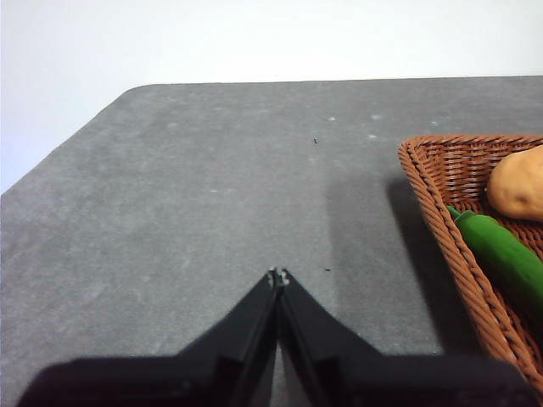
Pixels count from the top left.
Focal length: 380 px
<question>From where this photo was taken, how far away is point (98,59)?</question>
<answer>Point (98,59) sits about 72.7 centimeters away.</answer>
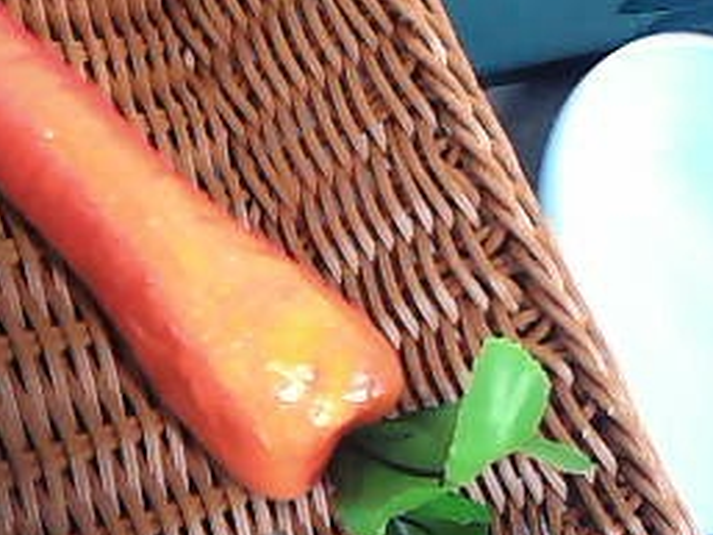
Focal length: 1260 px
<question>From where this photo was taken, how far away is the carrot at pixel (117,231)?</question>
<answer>The carrot at pixel (117,231) sits about 25.3 centimeters away.</answer>
